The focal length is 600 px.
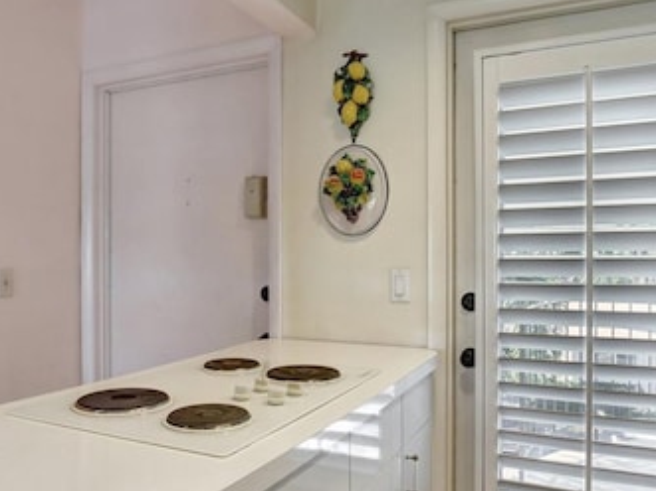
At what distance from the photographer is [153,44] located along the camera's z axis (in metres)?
2.42

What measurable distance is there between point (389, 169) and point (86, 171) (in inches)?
53.1

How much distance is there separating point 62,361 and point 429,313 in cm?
157

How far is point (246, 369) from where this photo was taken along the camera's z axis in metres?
1.59

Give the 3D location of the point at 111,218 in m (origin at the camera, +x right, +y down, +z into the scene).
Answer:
(-0.95, -0.11, 2.57)

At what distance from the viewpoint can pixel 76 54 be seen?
2556 millimetres

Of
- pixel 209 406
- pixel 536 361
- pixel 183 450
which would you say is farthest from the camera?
pixel 536 361

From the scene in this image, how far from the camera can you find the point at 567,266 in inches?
70.9

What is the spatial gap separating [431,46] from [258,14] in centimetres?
57

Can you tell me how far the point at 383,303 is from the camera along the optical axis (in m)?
2.04

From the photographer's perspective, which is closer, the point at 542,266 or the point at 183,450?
the point at 183,450

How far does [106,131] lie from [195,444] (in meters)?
1.98

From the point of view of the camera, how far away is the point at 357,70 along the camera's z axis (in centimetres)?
206

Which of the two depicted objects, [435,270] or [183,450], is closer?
[183,450]

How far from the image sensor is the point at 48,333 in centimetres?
241

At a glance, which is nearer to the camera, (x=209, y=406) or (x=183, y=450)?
(x=183, y=450)

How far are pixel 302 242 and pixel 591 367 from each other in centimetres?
100

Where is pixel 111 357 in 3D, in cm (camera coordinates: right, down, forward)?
(-96, 49, 256)

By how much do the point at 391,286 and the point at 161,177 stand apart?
1.11 m

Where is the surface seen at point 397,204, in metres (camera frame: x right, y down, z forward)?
(0.22, -0.13, 2.03)

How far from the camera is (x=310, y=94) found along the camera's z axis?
7.11ft

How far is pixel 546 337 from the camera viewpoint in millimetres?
1816

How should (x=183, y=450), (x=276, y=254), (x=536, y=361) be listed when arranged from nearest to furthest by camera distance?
1. (x=183, y=450)
2. (x=536, y=361)
3. (x=276, y=254)
